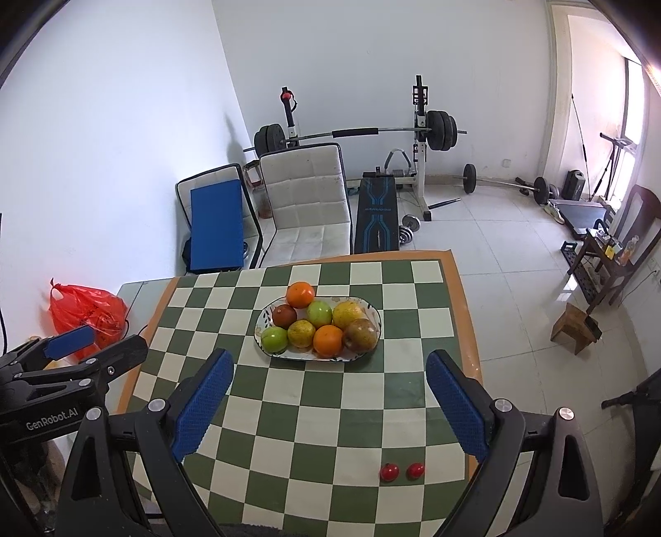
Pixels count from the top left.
Query: How wide is the orange at (299, 295), so I know how far to open the claw?
(1) 10.2cm
(2) 5.9cm
(3) 17.5cm
(4) 3.5cm
Result: 2
Query: What's the distance from my viewpoint to the orange at (299, 295)?
(1) 328.5cm
(2) 99.4cm
(3) 54.7cm
(4) 180.7cm
Result: 3
Query: Which is farther out, the smooth red round fruit at (388, 472) or the plate at (265, 319)?
(1) the smooth red round fruit
(2) the plate
Result: 2
